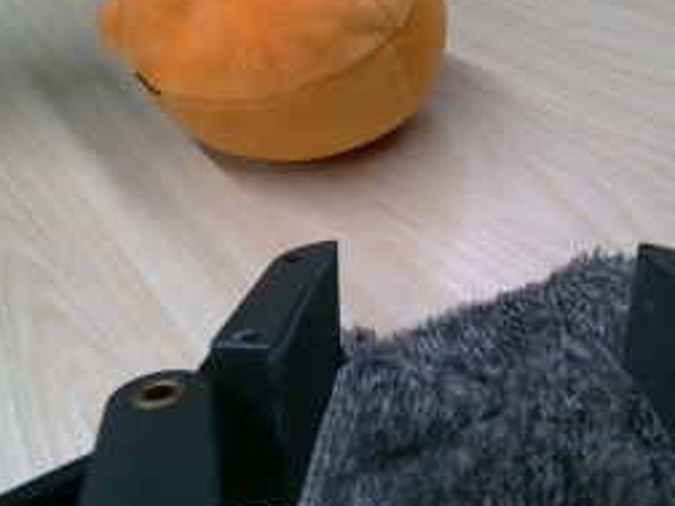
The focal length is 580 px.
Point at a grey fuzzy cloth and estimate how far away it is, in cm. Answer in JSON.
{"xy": [494, 456], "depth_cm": 12.3}
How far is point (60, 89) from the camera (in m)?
0.341
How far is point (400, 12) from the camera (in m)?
0.208
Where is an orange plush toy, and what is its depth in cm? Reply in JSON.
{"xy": [271, 17], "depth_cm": 20.1}
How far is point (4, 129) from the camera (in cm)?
31.7
